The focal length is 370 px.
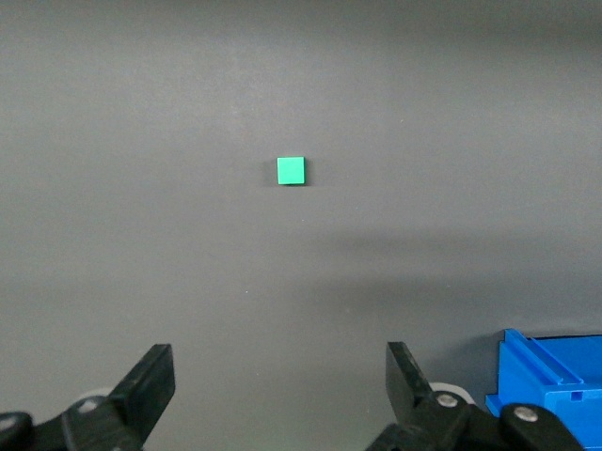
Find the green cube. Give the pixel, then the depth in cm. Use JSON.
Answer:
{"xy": [293, 169], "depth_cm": 49.5}

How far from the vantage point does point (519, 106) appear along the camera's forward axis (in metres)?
0.497

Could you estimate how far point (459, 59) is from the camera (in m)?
0.486

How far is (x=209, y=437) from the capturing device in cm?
61.9

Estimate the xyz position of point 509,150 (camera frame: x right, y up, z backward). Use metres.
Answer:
(0.289, 0.111, -0.509)

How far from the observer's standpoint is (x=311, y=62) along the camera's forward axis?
1.618 feet

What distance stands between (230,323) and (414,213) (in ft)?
1.075

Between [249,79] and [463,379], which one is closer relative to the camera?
[249,79]

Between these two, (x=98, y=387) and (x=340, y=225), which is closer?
(x=340, y=225)

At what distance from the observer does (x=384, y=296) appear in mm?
557

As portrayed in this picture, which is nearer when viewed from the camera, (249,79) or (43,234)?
(249,79)

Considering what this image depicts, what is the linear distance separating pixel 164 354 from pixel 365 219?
42.4 cm

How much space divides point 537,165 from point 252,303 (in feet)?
1.521

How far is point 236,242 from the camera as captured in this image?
547 mm

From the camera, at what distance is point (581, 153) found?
50.8cm

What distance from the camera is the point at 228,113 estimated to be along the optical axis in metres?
0.510

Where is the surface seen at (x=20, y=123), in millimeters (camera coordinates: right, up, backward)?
(-409, 153, -521)

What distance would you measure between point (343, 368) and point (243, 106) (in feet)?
1.410
